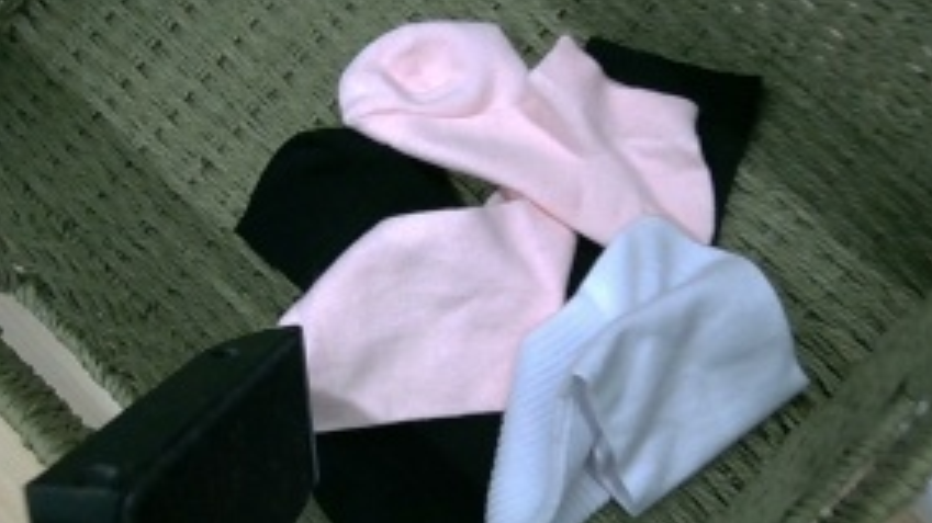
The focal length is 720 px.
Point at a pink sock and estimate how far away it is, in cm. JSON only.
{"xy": [571, 139], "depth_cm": 27.3}
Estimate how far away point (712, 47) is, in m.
0.29
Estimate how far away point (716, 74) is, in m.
0.28
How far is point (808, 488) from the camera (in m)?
0.22
